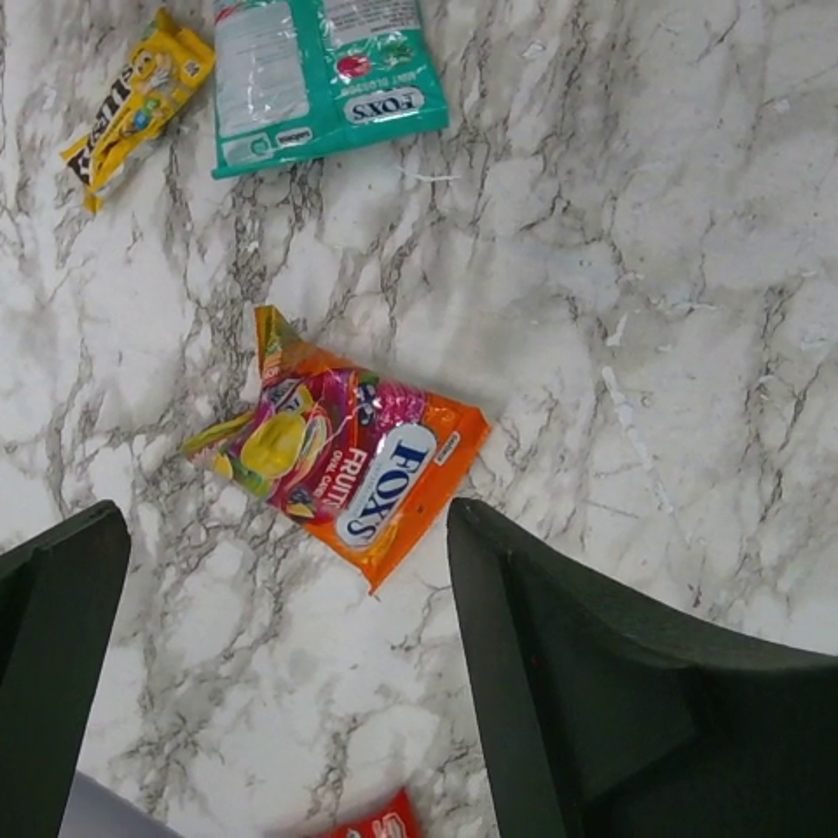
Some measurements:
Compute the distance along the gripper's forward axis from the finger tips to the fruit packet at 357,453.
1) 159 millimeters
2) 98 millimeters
1)
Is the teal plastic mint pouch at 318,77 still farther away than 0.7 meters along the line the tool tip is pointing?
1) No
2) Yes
1)
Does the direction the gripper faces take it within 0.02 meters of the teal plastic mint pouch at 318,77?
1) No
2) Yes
1)
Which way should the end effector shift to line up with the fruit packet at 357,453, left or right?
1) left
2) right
2)
